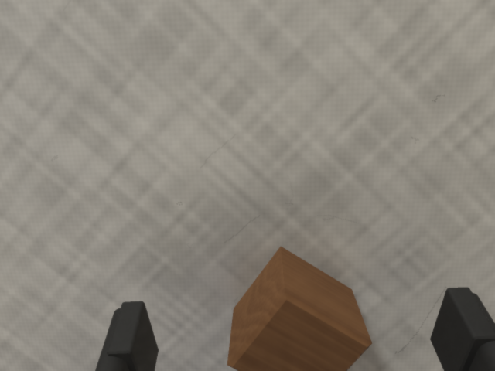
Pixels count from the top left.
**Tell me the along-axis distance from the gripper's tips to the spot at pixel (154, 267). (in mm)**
Approx. 25 mm.

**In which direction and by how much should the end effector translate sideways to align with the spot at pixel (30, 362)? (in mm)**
106 mm to the left.

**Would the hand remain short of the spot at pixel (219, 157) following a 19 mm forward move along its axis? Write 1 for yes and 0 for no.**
1

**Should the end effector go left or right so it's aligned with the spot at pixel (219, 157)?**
Left.

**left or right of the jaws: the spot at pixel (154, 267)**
Left.

